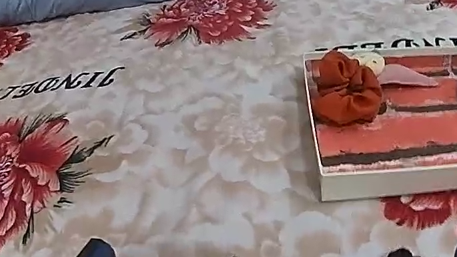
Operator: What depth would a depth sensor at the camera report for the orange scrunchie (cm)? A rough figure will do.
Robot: approx. 47 cm
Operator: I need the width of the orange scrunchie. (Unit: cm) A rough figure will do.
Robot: approx. 8 cm
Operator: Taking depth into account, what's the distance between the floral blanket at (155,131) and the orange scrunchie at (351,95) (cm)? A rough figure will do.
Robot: approx. 24 cm
